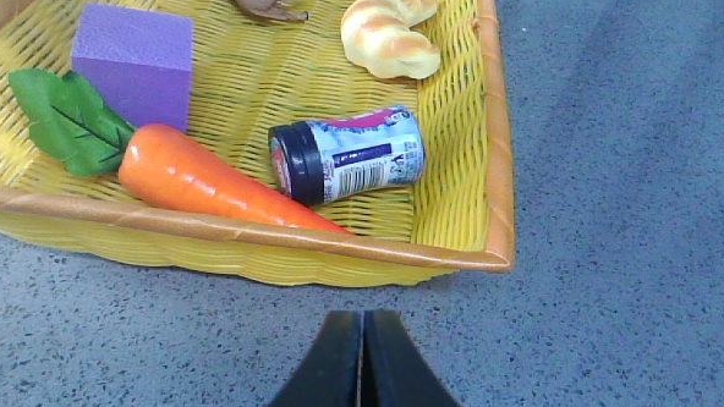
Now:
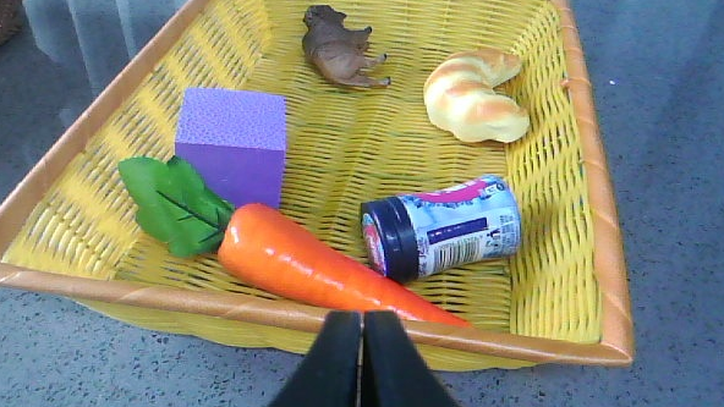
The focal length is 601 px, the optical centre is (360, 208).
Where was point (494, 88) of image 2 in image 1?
[410, 27]
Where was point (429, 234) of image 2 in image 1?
[335, 157]
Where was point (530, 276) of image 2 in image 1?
[431, 202]
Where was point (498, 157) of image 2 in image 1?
[411, 94]
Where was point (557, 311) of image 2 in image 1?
[451, 229]
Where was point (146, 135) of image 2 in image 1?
[43, 52]
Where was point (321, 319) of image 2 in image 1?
[216, 226]
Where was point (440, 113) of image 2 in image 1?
[355, 47]
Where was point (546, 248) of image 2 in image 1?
[446, 175]
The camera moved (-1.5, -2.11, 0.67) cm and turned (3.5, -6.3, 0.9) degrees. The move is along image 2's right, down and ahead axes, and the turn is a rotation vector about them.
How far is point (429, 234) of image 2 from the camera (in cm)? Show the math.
Same point in image 1: (335, 157)
Lens distortion: small
Without the rotation = (335, 157) rotated by (-3.5, 6.3, -0.9) degrees = (401, 194)
Parallax in y = 194 − 234 = -40 px
Pixels from centre = 194 − 208 = -14 px
Depth = (focal length × move down − pixels from centre × move ahead) ÷ parallax = (601 × (-2.11) − (-14) × 0.67) ÷ (-40) = (-1268.11 − (-9.38)) ÷ (-40) = -1258.73 ÷ (-40) = 31.5 cm
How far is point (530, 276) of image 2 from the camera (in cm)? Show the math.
Same point in image 1: (431, 202)
Lens distortion: small
Without the rotation = (431, 202) rotated by (-3.5, 6.3, -0.9) degrees = (499, 237)
Parallax in y = 237 − 276 = -39 px
Pixels from centre = 237 − 208 = 29 px
Depth = (focal length × move down − pixels from centre × move ahead) ÷ parallax = (601 × (-2.11) − 29 × 0.67) ÷ (-39) = (-1268.11 − 19.43) ÷ (-39) = -1287.54 ÷ (-39) = 33.0 cm
